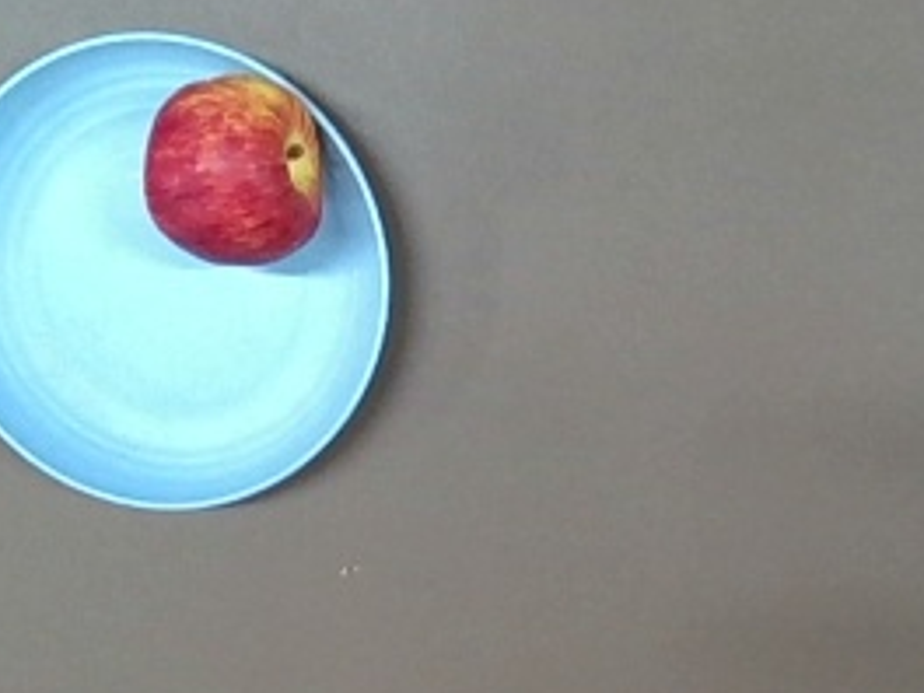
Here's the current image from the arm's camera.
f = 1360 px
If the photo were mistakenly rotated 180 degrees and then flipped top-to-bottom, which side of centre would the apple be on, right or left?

Right.

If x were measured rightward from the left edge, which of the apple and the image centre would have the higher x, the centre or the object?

The centre.

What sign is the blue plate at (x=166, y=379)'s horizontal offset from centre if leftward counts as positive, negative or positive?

Positive.

